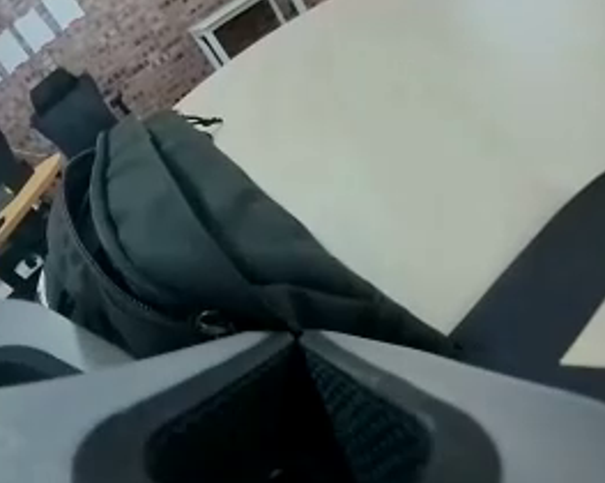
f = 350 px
(1) Tell me whether the spot at <330, 231> is closer to the camera than the spot at <192, 12>. (Y/N)
Solution: Y
(2) In this picture, how far from the camera is the spot at <263, 5>? Use m. Reply in plain English.
Solution: The distance from the camera to the spot at <263, 5> is 2.59 m.
(3) What distance is the spot at <461, 187> from the camera at? Use m. Reply in plain English.
Solution: In this image, the depth of the spot at <461, 187> is roughly 0.19 m.
